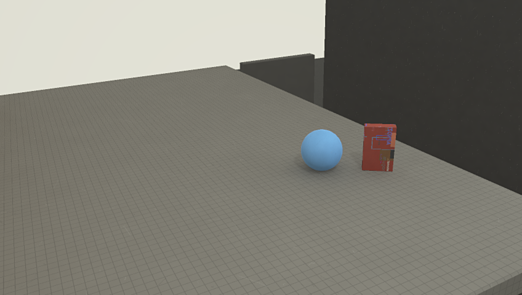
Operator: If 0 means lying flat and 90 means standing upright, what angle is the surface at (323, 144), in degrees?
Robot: 51
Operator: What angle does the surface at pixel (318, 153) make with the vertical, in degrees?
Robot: 13
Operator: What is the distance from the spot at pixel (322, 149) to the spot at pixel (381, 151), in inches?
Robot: 3.3
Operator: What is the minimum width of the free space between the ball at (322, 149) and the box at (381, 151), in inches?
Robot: 1.1
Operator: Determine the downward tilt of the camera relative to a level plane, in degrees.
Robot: 22
